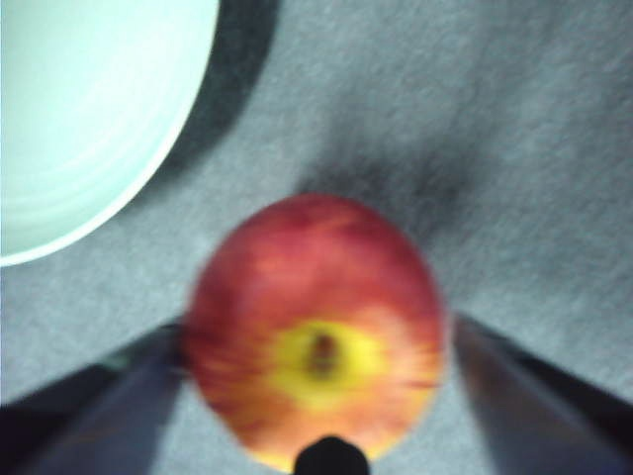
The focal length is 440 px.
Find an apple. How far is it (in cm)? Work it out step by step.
Location: (313, 335)
Edge pixels: (233, 232), (404, 436)
Apparent size = √((404 − 233)² + (436 − 232)²) = 266 px
Actual size ≈ 6.4 cm
Distance from the camera = focal length × actual size ÷ apparent size = 440 × 6.4 ÷ 266 = 10.6 cm
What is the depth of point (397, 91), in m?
0.150
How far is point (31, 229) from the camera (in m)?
0.164
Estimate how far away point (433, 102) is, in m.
0.149
